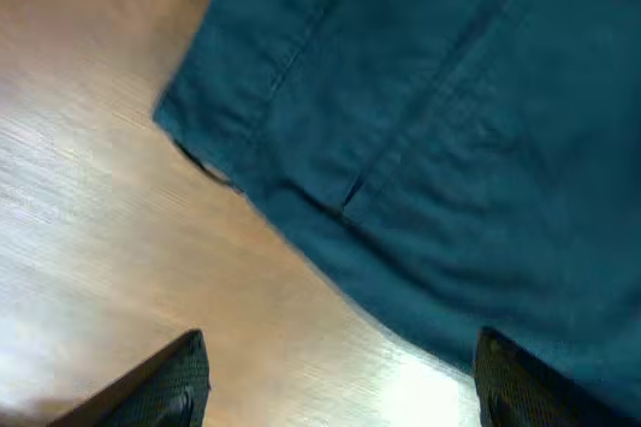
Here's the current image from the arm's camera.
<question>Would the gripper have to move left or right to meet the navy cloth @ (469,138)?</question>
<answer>right</answer>
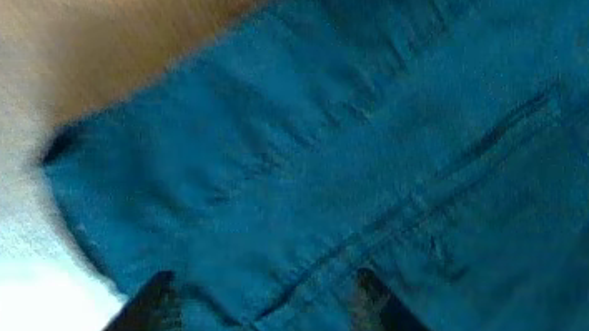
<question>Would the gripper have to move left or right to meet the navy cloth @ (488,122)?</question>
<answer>right</answer>
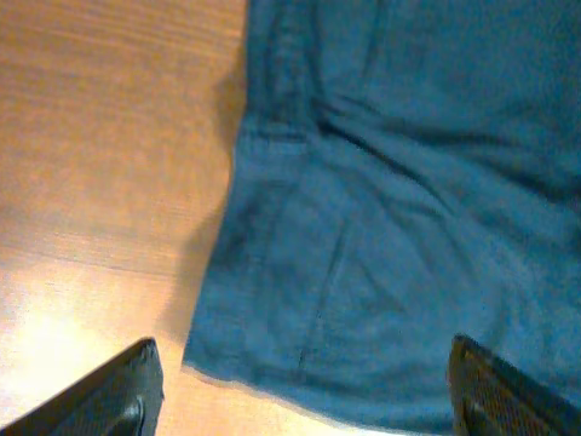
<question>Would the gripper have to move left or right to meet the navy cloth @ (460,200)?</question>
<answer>right</answer>
